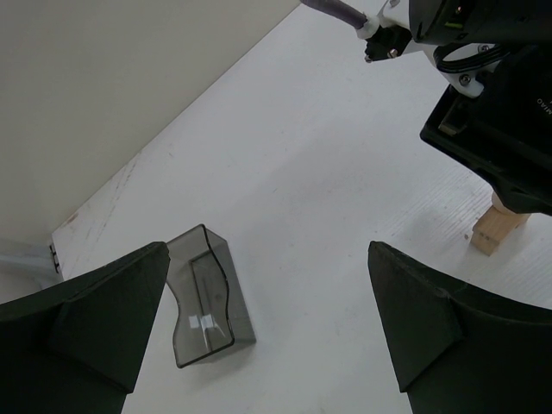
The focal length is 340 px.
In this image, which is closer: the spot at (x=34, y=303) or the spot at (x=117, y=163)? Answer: the spot at (x=34, y=303)
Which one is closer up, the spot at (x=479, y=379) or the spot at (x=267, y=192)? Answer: the spot at (x=479, y=379)
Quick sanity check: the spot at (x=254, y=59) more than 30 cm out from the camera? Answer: yes
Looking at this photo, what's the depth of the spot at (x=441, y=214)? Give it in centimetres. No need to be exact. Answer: approximately 39 cm
